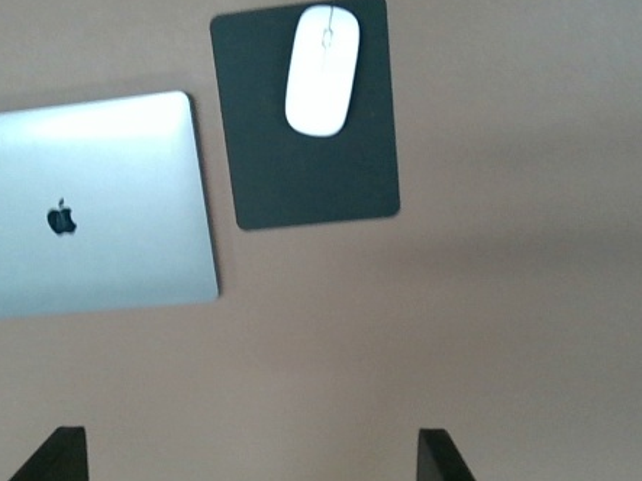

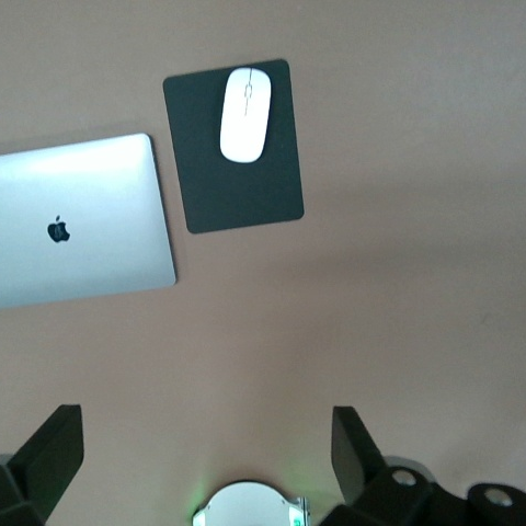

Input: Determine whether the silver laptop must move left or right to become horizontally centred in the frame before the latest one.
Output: right
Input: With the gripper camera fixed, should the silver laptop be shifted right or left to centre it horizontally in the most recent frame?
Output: right
